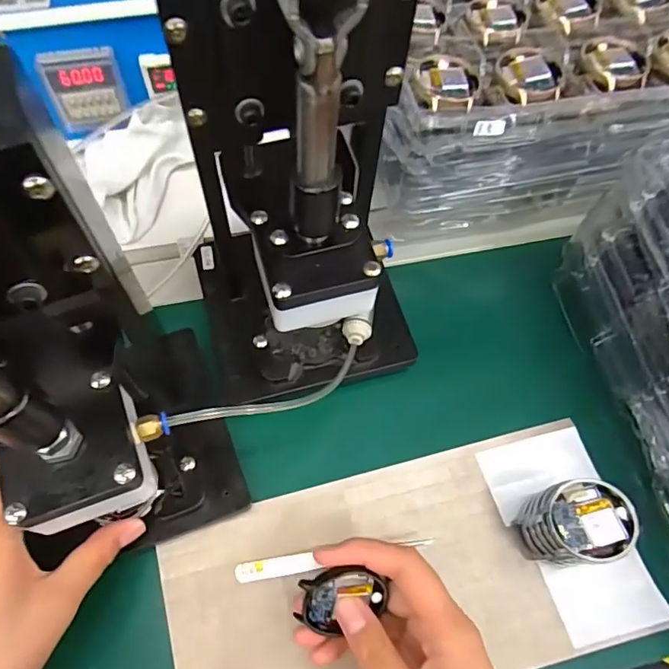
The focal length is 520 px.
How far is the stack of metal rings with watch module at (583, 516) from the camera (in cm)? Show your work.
Endpoints: (512, 523), (639, 523)
Actual size ≈ 7.2 cm
Apparent size = 639 − 512 = 127 px
Depth = focal length × actual size / apparent size = 520 × 7.2 / 127 = 29.5 cm
